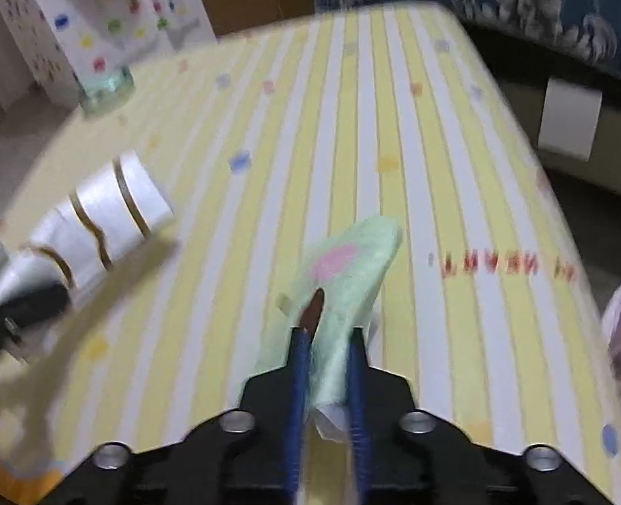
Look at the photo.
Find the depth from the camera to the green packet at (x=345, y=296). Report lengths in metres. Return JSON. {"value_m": 0.126}
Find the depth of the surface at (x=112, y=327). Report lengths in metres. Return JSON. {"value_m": 0.205}
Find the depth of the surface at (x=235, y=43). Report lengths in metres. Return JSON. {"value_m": 0.417}
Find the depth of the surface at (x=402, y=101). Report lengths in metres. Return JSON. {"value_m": 0.266}
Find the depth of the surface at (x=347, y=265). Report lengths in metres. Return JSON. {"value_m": 0.136}
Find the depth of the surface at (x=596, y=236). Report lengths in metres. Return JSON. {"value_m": 0.608}
